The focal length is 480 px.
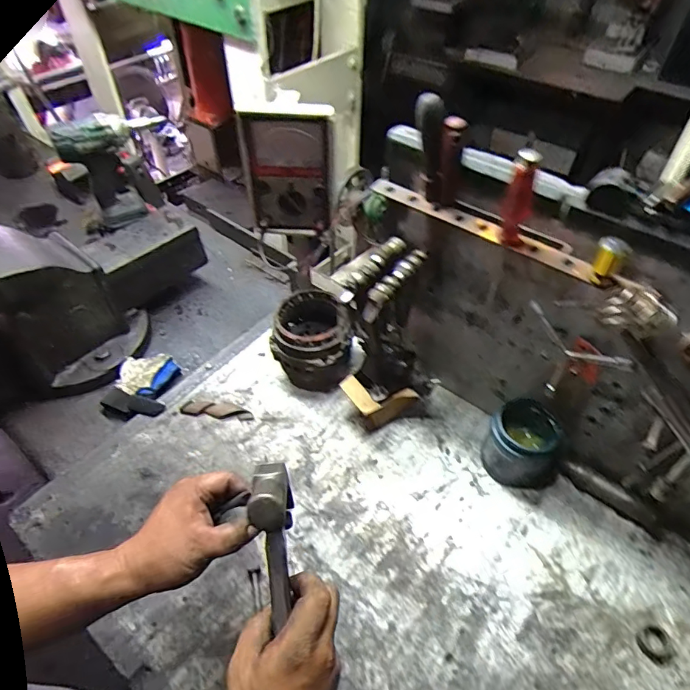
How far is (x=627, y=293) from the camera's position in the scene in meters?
0.443

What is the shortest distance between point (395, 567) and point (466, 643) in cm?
11.6

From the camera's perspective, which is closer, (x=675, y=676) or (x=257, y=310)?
(x=675, y=676)

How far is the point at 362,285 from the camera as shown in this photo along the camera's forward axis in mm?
618

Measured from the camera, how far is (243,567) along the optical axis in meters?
0.620

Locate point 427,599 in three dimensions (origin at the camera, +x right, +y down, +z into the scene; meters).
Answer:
(0.103, 0.317, 0.600)

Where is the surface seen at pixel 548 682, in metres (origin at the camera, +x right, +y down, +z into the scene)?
(0.229, 0.379, 0.541)

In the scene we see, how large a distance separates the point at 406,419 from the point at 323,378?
0.491 feet

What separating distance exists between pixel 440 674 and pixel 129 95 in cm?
262.3

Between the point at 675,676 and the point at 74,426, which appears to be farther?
the point at 74,426

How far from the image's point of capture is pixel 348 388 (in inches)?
29.06

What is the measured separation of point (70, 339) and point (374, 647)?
657 mm

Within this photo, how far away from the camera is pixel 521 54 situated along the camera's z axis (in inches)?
91.69

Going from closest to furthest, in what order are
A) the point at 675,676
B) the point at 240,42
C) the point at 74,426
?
the point at 675,676, the point at 74,426, the point at 240,42

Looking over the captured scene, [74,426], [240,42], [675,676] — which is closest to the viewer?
[675,676]

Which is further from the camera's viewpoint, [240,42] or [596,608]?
[240,42]

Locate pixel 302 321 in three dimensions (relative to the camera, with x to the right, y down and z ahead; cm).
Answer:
(-7.4, -4.1, 83.7)

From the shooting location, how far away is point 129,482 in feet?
2.299

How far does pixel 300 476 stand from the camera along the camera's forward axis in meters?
0.711

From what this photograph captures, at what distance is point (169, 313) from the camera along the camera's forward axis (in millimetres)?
952

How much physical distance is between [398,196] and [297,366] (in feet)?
1.005

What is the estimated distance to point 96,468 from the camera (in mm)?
716

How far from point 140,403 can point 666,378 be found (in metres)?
0.732
